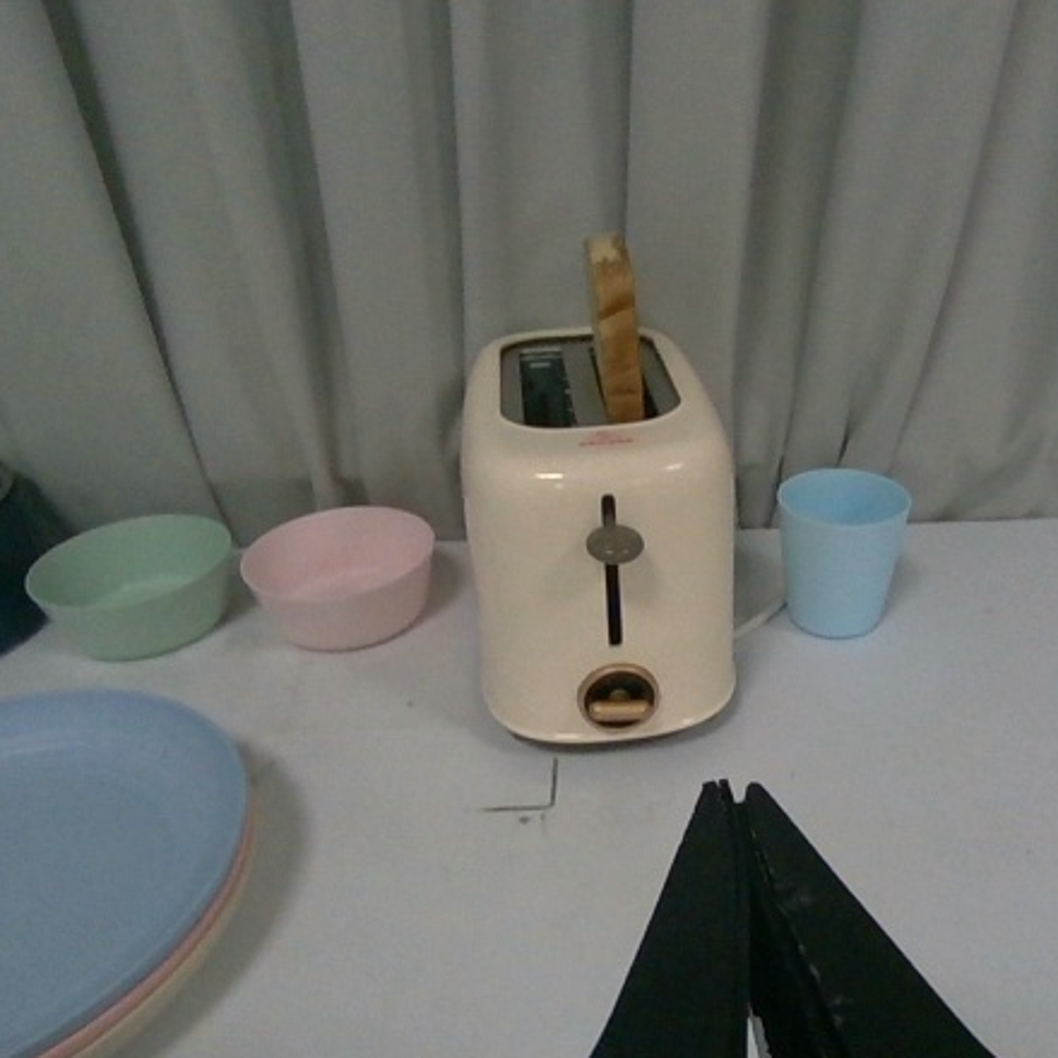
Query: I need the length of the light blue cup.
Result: Roughly 10.4 centimeters.
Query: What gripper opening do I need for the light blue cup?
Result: Roughly 6.7 centimeters.
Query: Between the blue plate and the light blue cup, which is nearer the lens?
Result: The blue plate.
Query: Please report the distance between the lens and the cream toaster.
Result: Roughly 42.9 centimeters.
